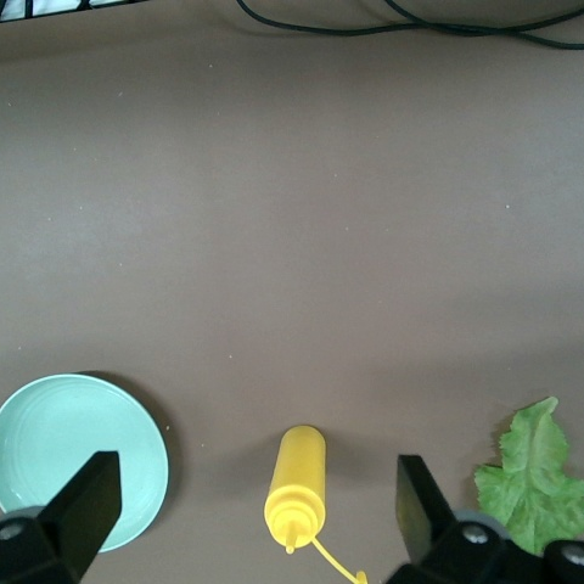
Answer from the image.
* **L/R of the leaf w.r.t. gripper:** right
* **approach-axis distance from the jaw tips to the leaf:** 29.2 cm
